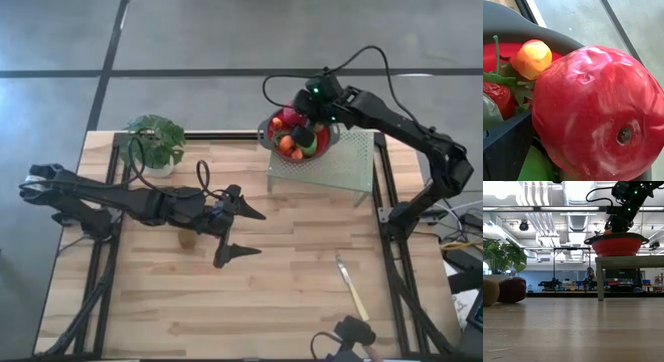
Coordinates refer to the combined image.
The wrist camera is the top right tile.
At what distance from the camera does the strawberry at (x=495, y=93) appear? (in cm)
=> Estimated at 10.9 cm.
lateral delta fingertips to the strawberry at (x=495, y=93)
(in cm)
=> Something like 7.0 cm to the left.
In the robot's wrist image, does the tool tip move up or down to aim at the strawberry at (x=495, y=93)?
=> Camera frame says up.
